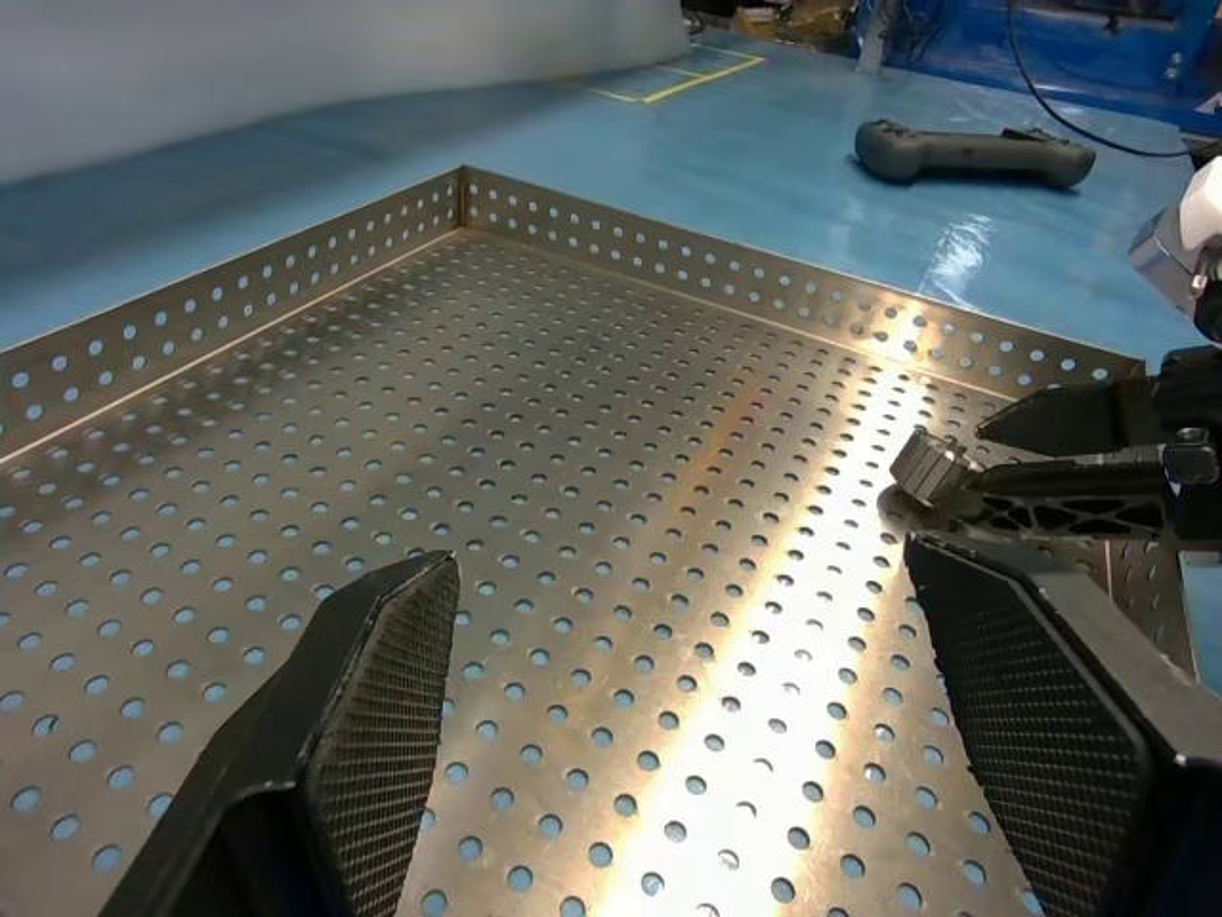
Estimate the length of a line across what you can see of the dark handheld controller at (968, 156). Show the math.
True span ≈ 23.2 cm
Edge pixels: (855, 149), (1093, 164)
Span in the image = sqrt((1093 - 855)^2 + (164 - 149)^2) = 238 px
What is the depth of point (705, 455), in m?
0.306
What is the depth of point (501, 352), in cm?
34.9
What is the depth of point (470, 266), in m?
0.418
